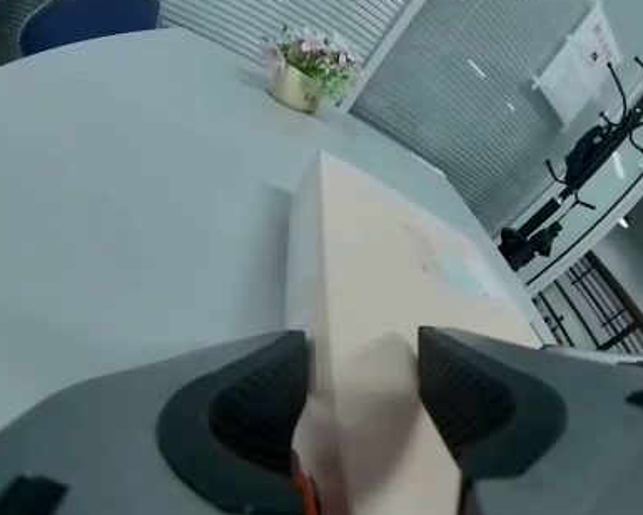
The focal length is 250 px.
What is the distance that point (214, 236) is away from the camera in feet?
0.678

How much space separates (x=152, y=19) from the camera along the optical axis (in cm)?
38.8

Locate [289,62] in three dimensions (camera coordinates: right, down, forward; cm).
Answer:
(-7.5, -37.4, 40.1)

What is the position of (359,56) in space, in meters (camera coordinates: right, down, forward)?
(0.095, -0.569, 0.564)

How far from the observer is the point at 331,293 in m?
0.113

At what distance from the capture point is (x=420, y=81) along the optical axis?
61.4 cm

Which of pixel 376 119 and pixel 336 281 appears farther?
pixel 376 119

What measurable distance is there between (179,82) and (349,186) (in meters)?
0.365

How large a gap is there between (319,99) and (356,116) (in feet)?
0.927

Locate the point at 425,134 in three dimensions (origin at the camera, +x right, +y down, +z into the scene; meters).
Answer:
(0.360, -0.424, 0.756)

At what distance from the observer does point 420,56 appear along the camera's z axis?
55.5 cm

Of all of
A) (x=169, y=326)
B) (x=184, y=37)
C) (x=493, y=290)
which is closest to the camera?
(x=169, y=326)

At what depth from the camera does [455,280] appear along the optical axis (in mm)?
154

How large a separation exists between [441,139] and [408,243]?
0.828m

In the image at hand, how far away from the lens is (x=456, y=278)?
155mm

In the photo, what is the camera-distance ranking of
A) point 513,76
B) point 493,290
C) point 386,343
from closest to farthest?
1. point 386,343
2. point 493,290
3. point 513,76

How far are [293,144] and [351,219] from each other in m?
0.289

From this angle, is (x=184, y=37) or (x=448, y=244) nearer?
(x=448, y=244)

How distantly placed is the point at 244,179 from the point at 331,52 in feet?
1.150

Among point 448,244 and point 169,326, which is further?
point 448,244

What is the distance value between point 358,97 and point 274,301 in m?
0.717

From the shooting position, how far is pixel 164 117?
25.2 cm

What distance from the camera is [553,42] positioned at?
0.433m
